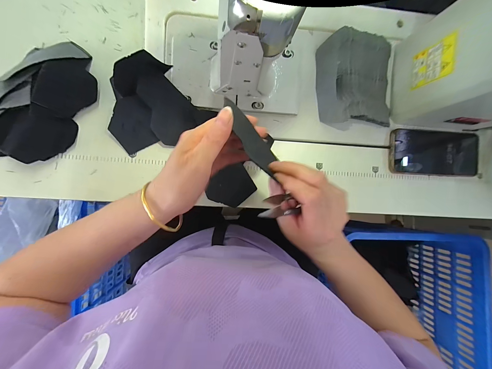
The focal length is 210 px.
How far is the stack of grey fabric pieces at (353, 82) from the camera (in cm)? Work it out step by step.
Endpoints: (347, 26), (347, 121)
Actual size ~ 15.4 cm
Size in pixels = 121 - 26 = 95 px
Distance from the camera = focal length * actual size / size in pixels = 210 * 15.4 / 95 = 34.0 cm
